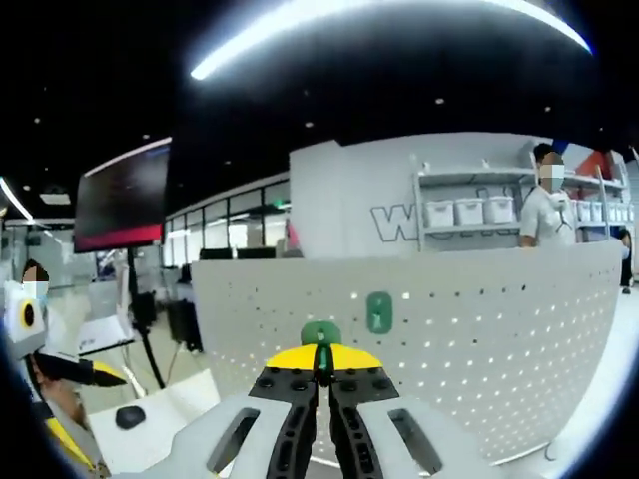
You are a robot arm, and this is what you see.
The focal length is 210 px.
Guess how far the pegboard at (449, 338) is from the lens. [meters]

about 0.168 meters

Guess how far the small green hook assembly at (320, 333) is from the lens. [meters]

about 0.123 meters

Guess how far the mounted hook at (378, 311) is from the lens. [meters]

about 0.197 meters

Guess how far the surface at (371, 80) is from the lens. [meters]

about 1.594 meters

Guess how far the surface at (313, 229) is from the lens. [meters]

about 2.842 meters

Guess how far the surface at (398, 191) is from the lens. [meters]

about 2.550 meters

